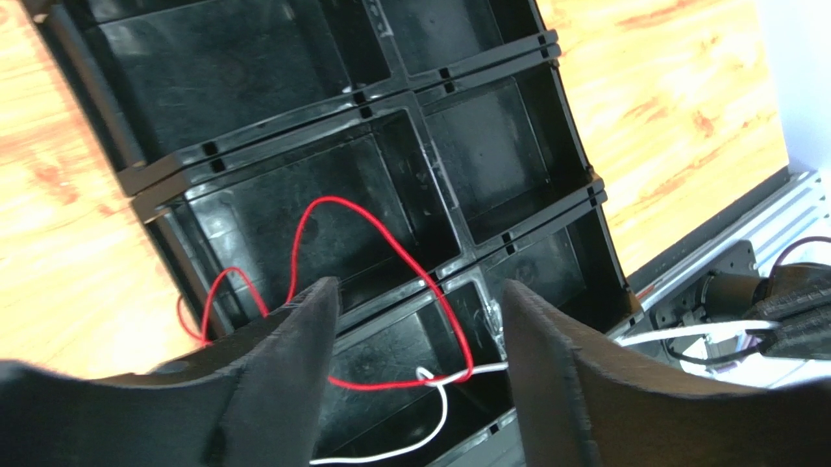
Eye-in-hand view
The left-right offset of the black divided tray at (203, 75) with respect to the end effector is 15.0cm left.
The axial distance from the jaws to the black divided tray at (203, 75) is 18.5cm.
